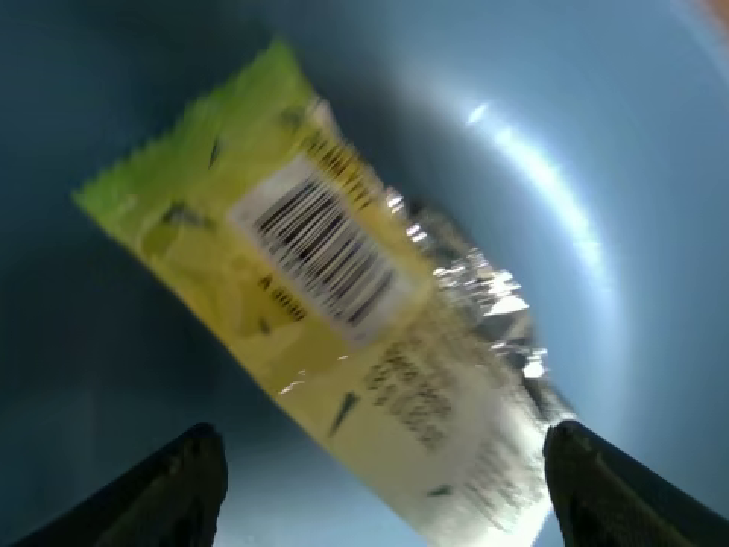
For the surface at (675,58) versus the surface at (586,298), the deeper object is the surface at (586,298).
The z-distance from the camera to the surface at (211,359) is 4 inches.
Between the surface at (211,359) and the surface at (261,25), the distance is 3 inches.
The camera is separated from the surface at (624,128) by 5 inches.
